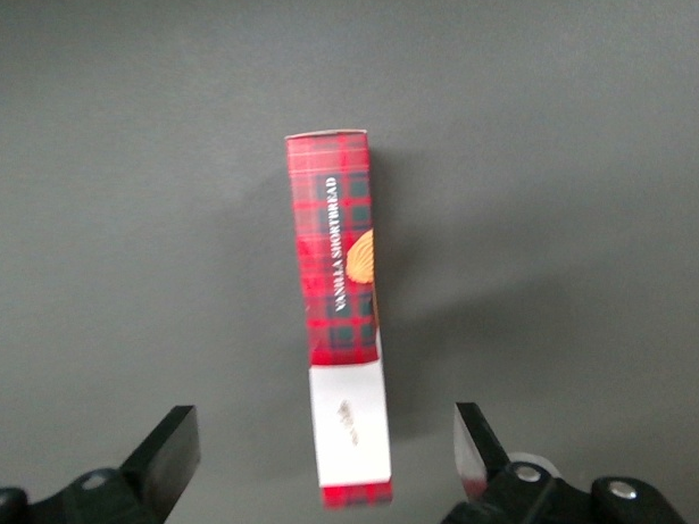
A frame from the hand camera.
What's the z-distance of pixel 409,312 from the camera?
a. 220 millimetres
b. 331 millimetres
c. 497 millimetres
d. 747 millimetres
b

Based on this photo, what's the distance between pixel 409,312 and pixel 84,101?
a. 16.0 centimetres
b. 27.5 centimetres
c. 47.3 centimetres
b

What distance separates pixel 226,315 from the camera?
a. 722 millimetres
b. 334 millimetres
b

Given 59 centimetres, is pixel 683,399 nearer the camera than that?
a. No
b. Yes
b

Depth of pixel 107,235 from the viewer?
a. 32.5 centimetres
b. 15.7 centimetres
a

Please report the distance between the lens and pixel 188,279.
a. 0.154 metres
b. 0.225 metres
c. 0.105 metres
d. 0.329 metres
d

